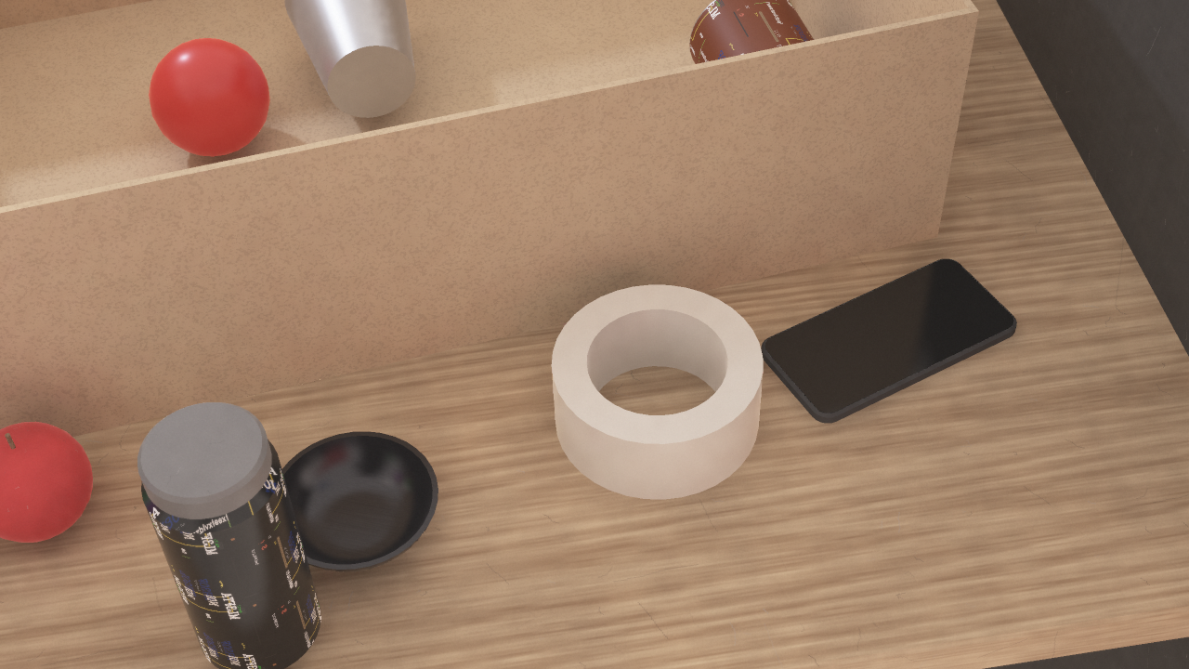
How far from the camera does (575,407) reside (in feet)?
2.784

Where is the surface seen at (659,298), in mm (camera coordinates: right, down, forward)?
(37, -20, 900)

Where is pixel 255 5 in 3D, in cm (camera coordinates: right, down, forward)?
(-24.5, -23.8, 116.8)

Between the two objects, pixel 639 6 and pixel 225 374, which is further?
pixel 639 6

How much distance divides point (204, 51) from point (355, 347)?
233 mm

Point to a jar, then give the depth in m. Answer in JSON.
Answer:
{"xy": [229, 536], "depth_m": 0.709}

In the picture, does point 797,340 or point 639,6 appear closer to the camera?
point 797,340

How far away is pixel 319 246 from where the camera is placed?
856 millimetres

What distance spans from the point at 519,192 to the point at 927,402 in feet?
0.844

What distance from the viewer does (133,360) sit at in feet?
2.879

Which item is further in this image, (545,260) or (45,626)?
(545,260)

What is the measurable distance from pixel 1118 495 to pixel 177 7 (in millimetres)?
733

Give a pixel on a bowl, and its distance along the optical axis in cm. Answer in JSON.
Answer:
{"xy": [359, 499], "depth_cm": 86.7}

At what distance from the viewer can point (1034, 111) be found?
1.071 meters

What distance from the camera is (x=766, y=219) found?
0.940m

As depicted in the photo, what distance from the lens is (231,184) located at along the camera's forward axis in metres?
0.809

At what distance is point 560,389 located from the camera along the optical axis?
2.812 ft

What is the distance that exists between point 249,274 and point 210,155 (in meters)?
0.214

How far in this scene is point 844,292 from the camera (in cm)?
96.5
